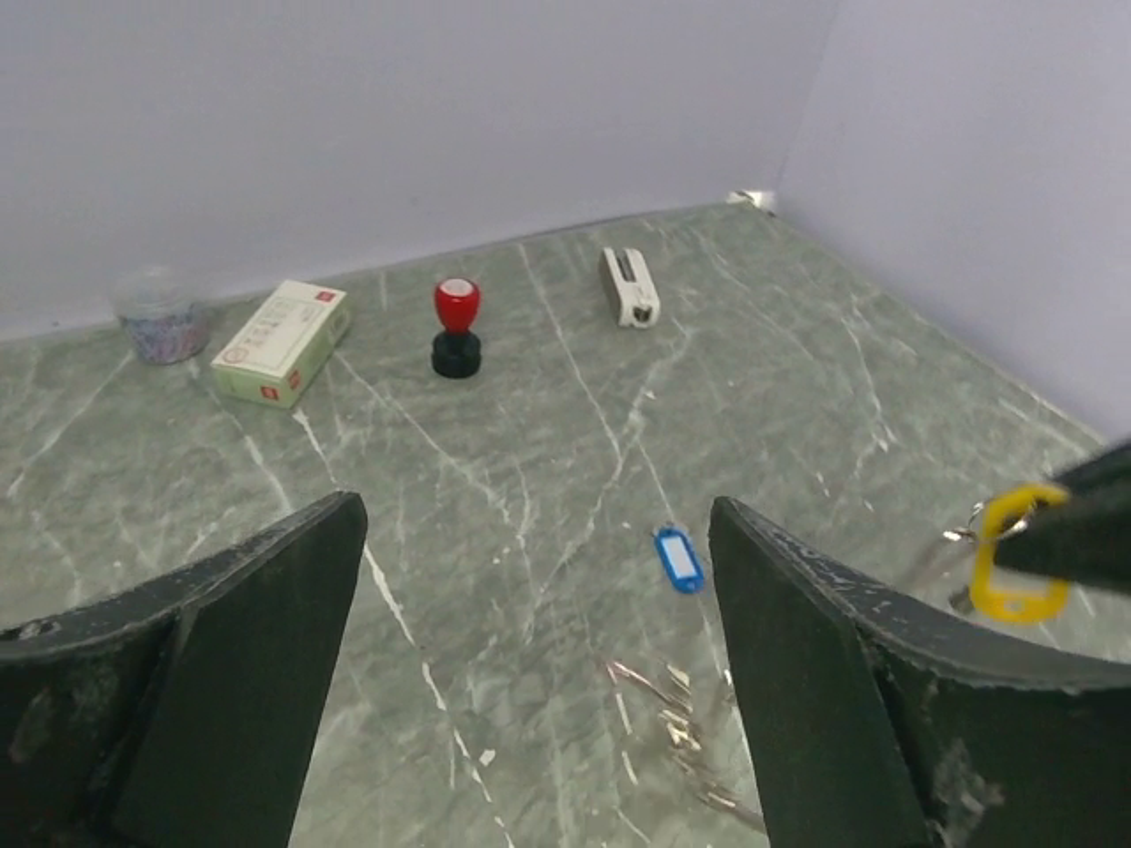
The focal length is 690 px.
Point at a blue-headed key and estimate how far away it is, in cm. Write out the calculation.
Location: (675, 557)
Edges: (667, 527), (692, 593)
Size in the image = √((692 - 667)² + (593 - 527)²) = 71 px
Real size ≈ 4.7 cm
Distance = focal length × real size / size in the image = 690 × 4.7 / 71 = 45.7 cm
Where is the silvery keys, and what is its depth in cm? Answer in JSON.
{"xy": [681, 709], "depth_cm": 38.3}
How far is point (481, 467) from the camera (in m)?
0.496
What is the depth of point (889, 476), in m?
0.535
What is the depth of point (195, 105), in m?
0.514
